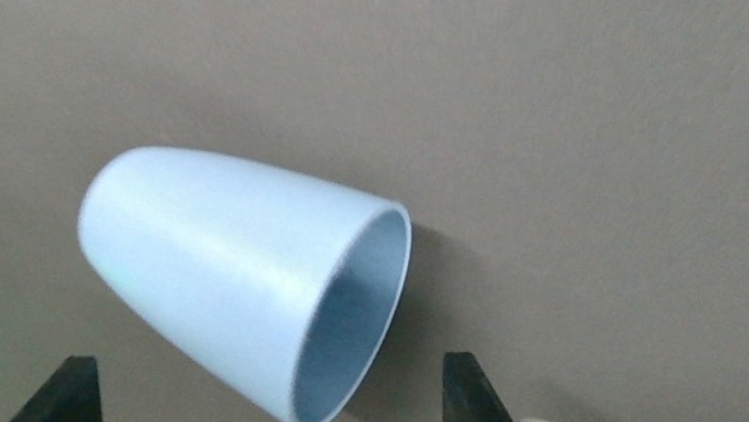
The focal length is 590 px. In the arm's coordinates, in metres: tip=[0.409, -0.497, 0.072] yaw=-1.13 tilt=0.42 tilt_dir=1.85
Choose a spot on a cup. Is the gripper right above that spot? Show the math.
Cup: pixel (223, 262)
Going straight down, the gripper lands at: (273, 392)
Offset right in the picture: about -0.015 m
Offset up in the picture: about 0.036 m
Picture right, in the arm's axes = (cos(yaw), sin(yaw)) = (cos(-1.13), sin(-1.13)) = (0.427, -0.904)
Picture up, in the arm's axes = (-sin(yaw), cos(yaw)) = (0.904, 0.427)
Move = offset right * picture right + offset up * picture up = -0.015 * (0.427, -0.904) + 0.036 * (0.904, 0.427) = (0.026, 0.029) m
Target = tip + move = (0.409, -0.497) + (0.026, 0.029) = (0.435, -0.468) m
Length of the move = sqrt(0.026^2 + 0.029^2) = 0.039 m
Lined up (within 0.02 m)? 0.039 >= 0.02, so no
